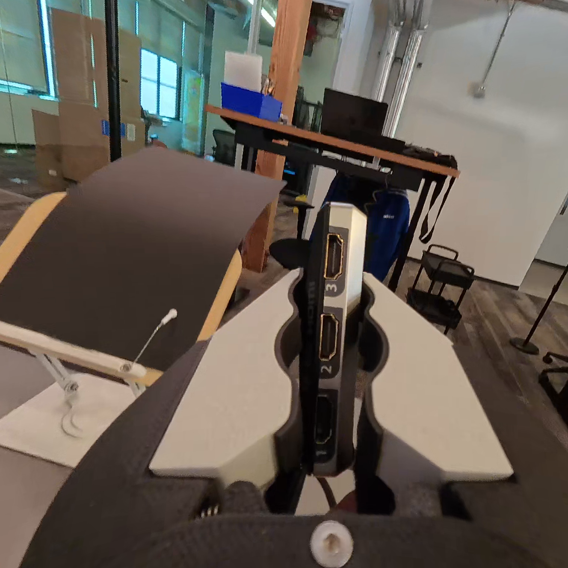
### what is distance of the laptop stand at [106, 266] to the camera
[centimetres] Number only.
54.3

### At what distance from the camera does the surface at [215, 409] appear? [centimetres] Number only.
7.5

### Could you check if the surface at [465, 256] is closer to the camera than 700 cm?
Yes.

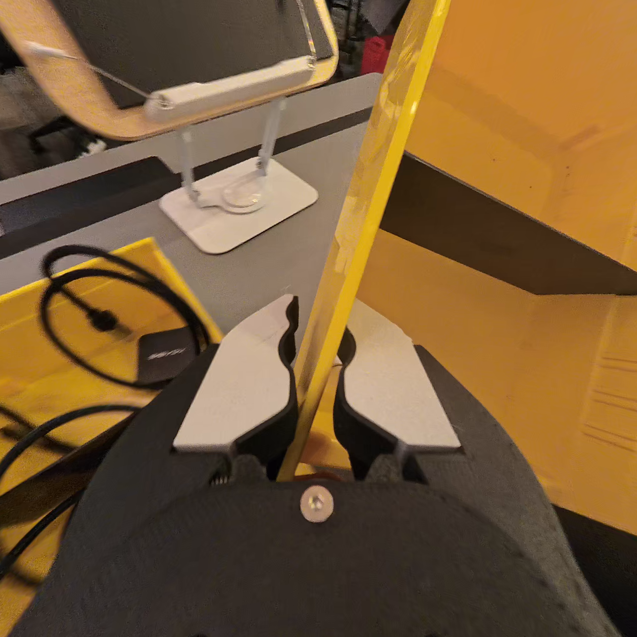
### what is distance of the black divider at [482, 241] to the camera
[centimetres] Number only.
17.1

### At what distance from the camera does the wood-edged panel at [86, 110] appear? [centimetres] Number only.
23.8

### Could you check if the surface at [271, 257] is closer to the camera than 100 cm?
Yes.

